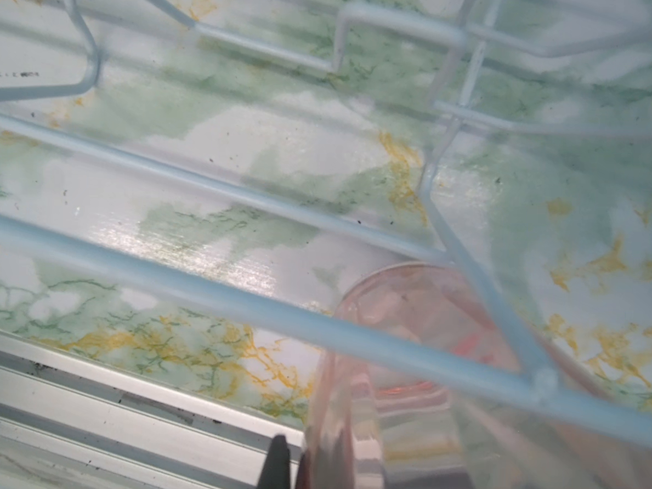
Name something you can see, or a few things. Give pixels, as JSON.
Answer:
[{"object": "pink tumbler", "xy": [394, 380]}]

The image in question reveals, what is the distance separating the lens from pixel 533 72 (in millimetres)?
153

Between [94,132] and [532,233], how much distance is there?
0.198 meters

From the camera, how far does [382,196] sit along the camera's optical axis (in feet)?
0.535

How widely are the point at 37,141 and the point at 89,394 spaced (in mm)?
124

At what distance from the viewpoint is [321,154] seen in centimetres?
16.0

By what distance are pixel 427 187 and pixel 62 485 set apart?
24.6 cm

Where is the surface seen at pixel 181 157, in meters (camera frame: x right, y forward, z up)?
(-0.065, 0.160, 0.037)

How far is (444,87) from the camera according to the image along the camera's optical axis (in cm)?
15.4

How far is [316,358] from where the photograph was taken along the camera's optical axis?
0.588 ft

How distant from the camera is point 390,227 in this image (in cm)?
16.6

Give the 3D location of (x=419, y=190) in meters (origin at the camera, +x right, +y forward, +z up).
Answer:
(0.040, 0.163, 0.022)

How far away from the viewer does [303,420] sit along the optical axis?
0.186 m

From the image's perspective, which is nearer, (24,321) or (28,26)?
(28,26)

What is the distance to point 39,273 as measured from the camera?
0.171 m

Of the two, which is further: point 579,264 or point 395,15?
point 579,264

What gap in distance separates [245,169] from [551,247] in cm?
13.6
